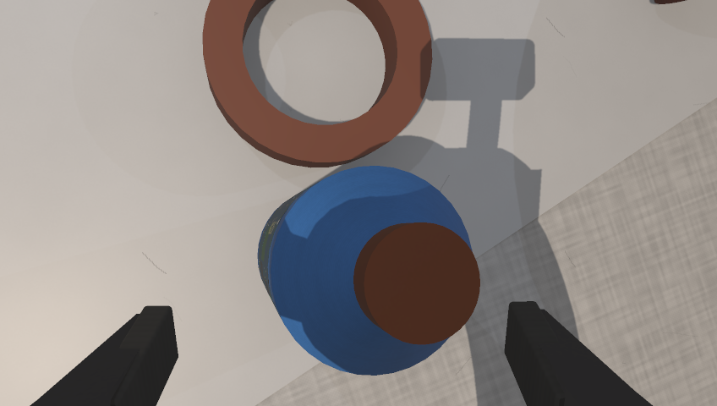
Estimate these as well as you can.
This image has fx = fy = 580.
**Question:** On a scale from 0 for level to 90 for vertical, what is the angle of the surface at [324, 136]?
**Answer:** 0°

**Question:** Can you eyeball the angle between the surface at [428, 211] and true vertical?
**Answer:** 34°

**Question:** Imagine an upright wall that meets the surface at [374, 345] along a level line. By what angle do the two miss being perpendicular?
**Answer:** 56°

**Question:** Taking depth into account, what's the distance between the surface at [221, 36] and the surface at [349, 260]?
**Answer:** 15.8 centimetres

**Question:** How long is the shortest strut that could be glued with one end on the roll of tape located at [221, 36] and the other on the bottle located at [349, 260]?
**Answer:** 1.1 centimetres

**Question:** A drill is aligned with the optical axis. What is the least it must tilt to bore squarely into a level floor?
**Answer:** 12°

